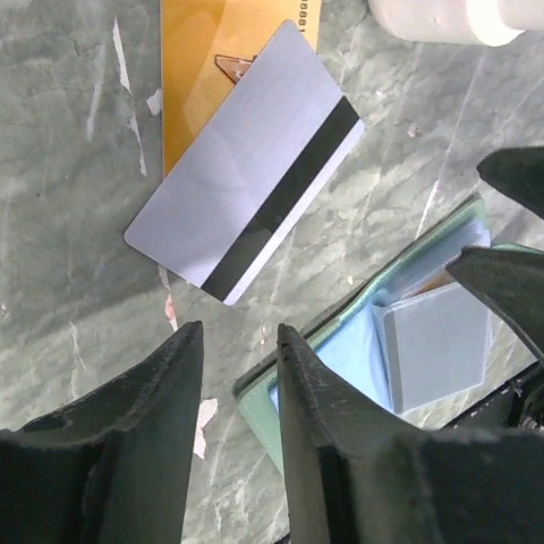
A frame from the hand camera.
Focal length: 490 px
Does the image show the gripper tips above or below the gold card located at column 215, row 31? Below.
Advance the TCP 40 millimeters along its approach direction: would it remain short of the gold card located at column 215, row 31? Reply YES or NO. YES.
